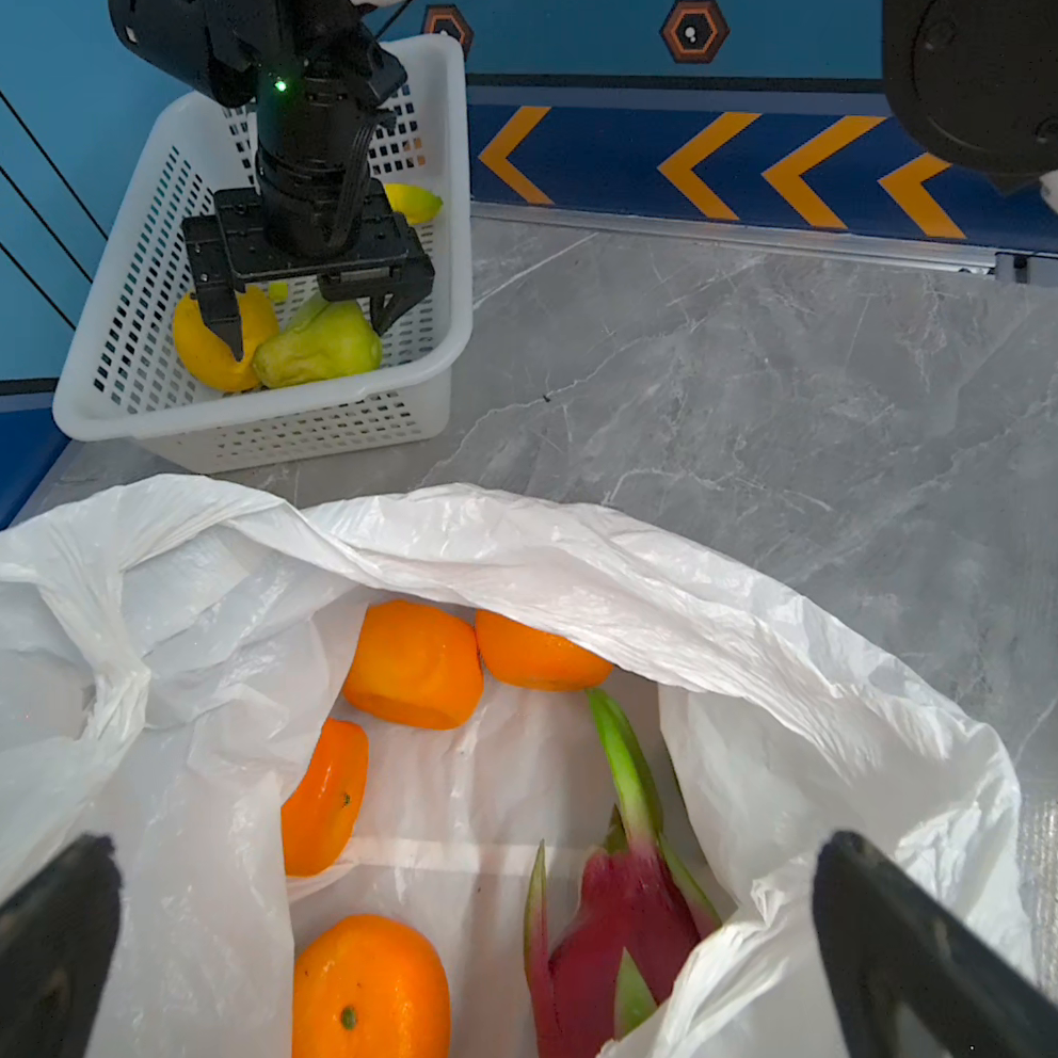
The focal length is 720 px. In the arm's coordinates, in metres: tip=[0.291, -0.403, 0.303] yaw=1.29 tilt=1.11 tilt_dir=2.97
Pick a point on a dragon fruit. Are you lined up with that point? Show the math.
Dragon fruit: at (611, 925)
Where the gripper would land if it went straight down: (587, 977)
Gap right in the picture ≈ 0.011 m
Gap up in the picture ≈ 0.016 m
Picture right, in the arm's axes = (cos(yaw), sin(yaw)) = (cos(1.29), sin(1.29)) = (0.277, 0.961)
Picture up, in the arm's axes = (-sin(yaw), cos(yaw)) = (-0.961, 0.277)
Move = gap right × picture right + gap up × picture up = 0.011 × (0.277, 0.961) + 0.016 × (-0.961, 0.277) = (-0.012, 0.015) m
New position = tip + move = (0.291, -0.403) + (-0.012, 0.015) = (0.279, -0.388) m
Length of the move = √((-0.012)² + 0.015²) = 0.019 m
Lined up (within 0.02 m)? 0.019 < 0.02, so yes
